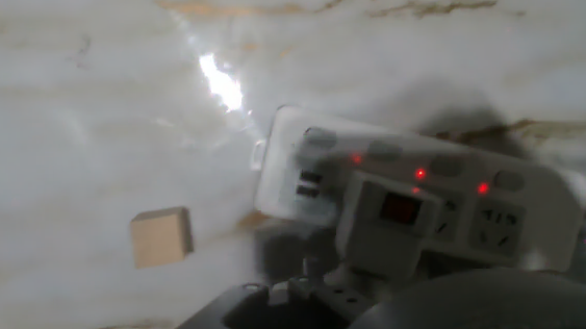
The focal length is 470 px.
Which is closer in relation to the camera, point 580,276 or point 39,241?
point 39,241

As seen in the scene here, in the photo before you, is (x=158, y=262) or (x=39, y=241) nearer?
(x=158, y=262)

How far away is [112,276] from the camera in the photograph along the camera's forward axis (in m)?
0.324

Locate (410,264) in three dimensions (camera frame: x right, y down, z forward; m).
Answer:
(0.061, 0.052, 0.244)

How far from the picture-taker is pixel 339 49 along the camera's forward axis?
0.320 metres

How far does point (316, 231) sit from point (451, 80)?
14.1 centimetres

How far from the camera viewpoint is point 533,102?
0.334 m

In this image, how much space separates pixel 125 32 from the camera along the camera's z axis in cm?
30.9

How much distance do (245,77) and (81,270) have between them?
6.75 inches

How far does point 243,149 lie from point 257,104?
0.106 ft

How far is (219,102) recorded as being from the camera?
318mm

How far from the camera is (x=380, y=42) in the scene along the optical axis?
1.054 feet

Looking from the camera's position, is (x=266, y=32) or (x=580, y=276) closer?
(x=266, y=32)

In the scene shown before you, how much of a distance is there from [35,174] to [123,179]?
2.22 inches

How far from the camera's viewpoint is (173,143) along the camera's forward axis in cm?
31.9

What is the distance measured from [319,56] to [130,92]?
0.128 meters

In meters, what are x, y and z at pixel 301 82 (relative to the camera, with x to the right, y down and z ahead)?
(0.006, -0.056, 0.320)

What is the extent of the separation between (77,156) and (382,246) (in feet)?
0.684

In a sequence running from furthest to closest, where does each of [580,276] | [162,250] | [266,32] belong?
[580,276] → [266,32] → [162,250]

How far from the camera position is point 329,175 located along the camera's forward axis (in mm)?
297

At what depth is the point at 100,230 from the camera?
0.321 meters

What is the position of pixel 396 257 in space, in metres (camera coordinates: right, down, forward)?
(0.053, 0.048, 0.243)

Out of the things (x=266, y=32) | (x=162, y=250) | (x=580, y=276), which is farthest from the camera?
(x=580, y=276)
